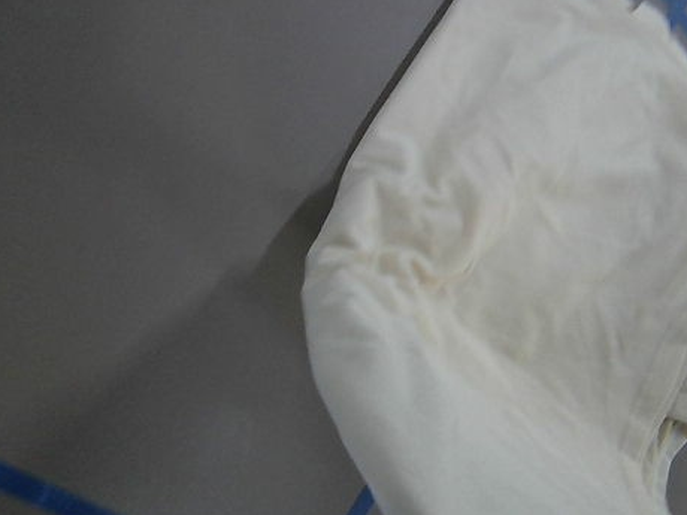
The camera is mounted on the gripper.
What distance is there between point (399, 75) and point (260, 50), in m? Digits only.
0.070
Is point (674, 500) nearer the camera than point (436, 275), or is it the reverse?
point (436, 275)
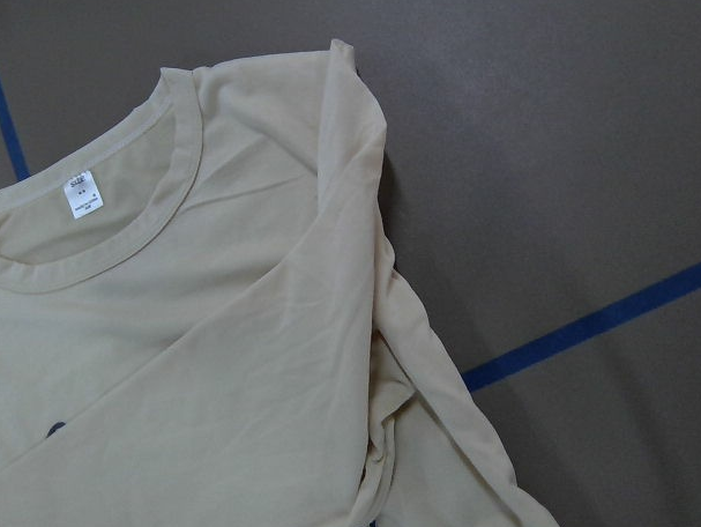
What distance is there between point (315, 452) and point (455, 451), in m? Digits only.
0.067
Is point (1, 276) nearer the camera than point (315, 452), or is it the reverse?
point (315, 452)
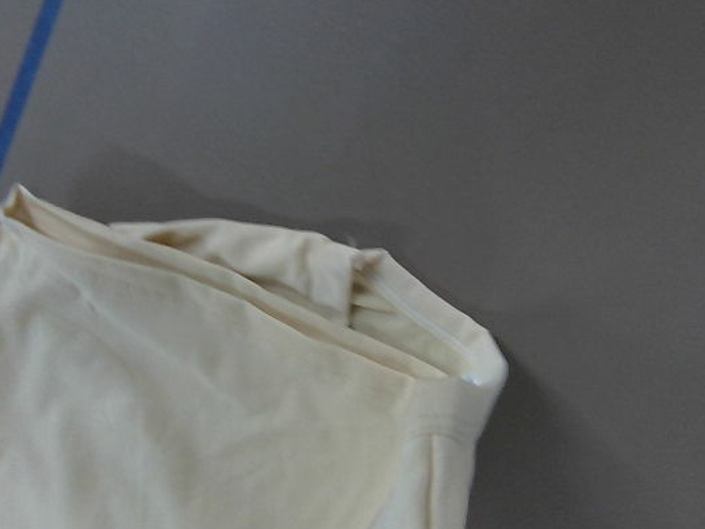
What distance is there between point (122, 518) and point (704, 209), in m? Digits only.
0.300
Is point (704, 209) nearer the camera than point (34, 485), or is it the reverse?
point (704, 209)
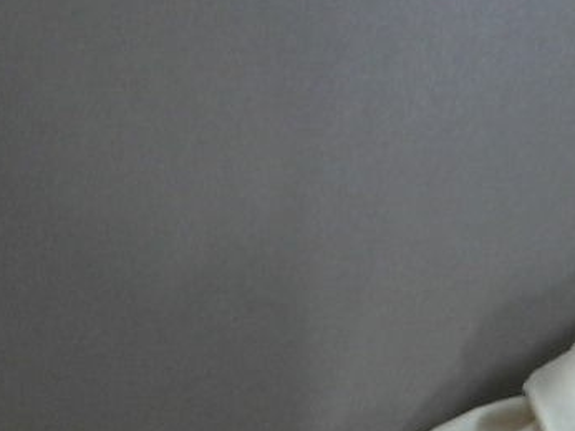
What distance is there between point (277, 133) and point (138, 348), in m? Digits only.
0.057
Is point (550, 378) nearer the camera than point (138, 348), or is it the reverse?
point (138, 348)
